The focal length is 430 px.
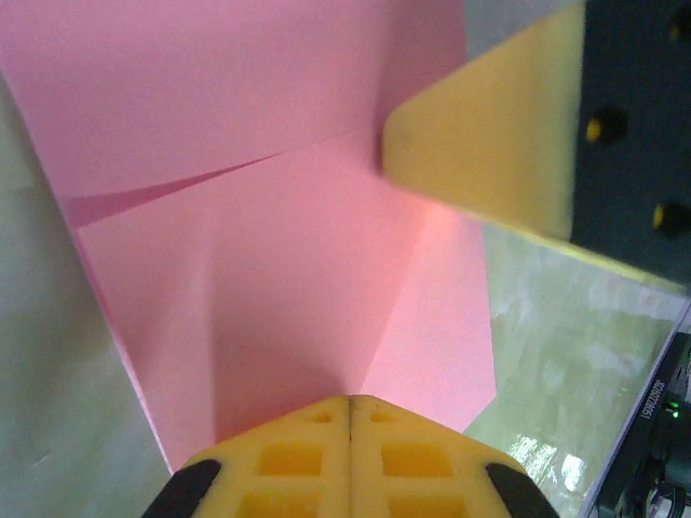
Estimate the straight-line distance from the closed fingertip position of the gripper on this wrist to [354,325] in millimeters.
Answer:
15

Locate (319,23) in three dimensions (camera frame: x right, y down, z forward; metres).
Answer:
(-0.005, -0.044, 0.078)

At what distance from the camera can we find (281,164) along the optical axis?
0.08 meters

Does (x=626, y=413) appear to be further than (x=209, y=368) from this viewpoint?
Yes

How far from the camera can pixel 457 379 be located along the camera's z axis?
0.13 metres

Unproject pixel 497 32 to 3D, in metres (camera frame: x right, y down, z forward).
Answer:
(0.043, -0.063, 0.118)

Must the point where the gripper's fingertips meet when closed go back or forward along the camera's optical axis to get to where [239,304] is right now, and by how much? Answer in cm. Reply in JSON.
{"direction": "back", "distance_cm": 1.9}

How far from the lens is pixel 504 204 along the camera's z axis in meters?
0.07

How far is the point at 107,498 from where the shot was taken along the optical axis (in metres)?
0.06

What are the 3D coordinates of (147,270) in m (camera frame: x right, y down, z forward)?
(-0.030, 0.002, 0.064)

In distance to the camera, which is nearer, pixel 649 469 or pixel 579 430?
pixel 579 430

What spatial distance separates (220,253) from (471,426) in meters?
0.11

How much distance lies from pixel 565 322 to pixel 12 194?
19.3cm

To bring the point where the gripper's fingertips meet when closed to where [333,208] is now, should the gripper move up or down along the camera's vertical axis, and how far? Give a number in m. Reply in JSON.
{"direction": "up", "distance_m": 0.040}

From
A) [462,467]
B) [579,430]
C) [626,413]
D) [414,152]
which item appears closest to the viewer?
[462,467]

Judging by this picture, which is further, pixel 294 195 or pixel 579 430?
pixel 579 430

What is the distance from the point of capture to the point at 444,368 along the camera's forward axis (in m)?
0.12

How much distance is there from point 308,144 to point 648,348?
12.95 inches

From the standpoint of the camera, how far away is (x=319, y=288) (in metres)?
0.09

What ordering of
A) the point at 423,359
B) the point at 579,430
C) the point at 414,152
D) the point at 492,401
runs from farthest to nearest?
the point at 579,430, the point at 492,401, the point at 423,359, the point at 414,152

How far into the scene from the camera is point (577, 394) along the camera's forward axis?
208 millimetres

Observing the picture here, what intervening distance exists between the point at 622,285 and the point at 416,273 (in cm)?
19.0

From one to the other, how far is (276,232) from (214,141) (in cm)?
2.0

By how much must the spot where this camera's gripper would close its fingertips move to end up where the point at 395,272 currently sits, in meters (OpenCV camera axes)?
(0.011, -0.026, 0.006)

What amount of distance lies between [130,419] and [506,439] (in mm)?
140

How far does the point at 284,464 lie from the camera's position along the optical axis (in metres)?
0.07

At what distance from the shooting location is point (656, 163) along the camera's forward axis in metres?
0.06
